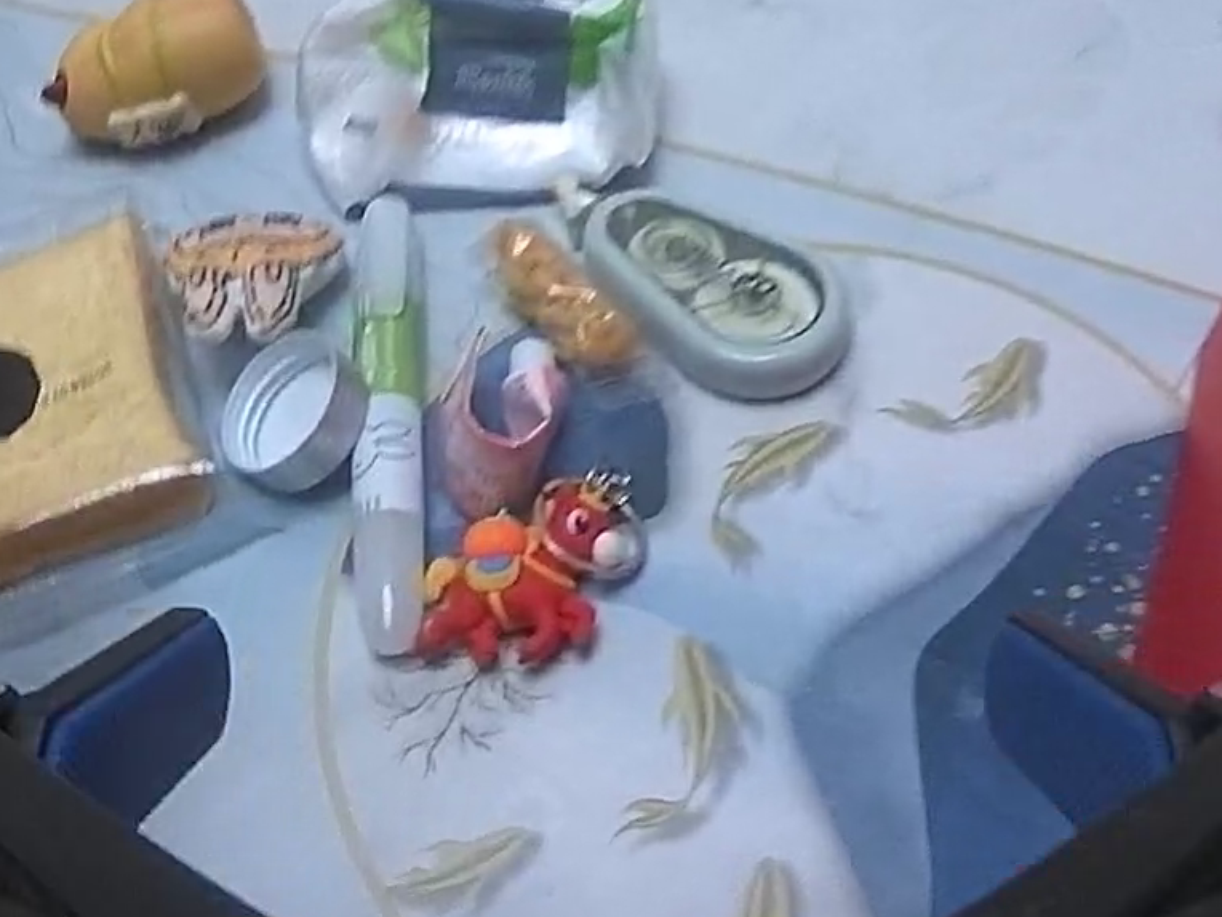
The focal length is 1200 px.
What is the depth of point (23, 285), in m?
0.319
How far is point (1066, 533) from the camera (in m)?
0.288
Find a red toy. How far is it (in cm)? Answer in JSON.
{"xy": [519, 576], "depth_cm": 26.9}
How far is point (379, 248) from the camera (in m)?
0.333
